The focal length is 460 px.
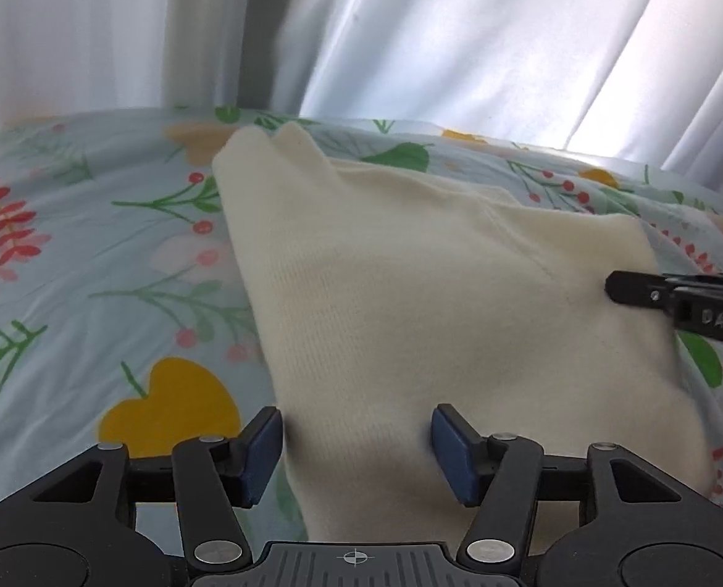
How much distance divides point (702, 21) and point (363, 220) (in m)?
0.54

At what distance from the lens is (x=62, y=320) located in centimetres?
20.7

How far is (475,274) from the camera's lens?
21.7cm

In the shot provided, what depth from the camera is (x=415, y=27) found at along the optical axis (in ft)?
1.27

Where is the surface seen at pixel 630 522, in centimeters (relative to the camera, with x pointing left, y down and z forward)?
(-4.5, 3.7, 6.0)

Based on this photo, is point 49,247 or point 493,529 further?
point 49,247

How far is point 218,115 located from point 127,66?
100mm

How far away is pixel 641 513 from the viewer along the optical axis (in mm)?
62

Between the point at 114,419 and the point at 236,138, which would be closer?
the point at 114,419

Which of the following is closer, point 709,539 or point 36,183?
point 709,539

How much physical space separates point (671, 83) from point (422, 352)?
56.3cm

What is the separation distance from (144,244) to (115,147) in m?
0.11

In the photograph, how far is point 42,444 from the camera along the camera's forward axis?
0.16m

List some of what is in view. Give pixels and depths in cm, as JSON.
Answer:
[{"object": "floral bedsheet", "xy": [13, 282], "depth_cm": 21.1}]

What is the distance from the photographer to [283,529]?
0.562 ft

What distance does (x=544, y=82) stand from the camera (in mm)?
464

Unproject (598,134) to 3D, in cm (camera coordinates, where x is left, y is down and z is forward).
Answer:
(-31.3, -21.2, 52.9)

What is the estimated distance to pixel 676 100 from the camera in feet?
1.57
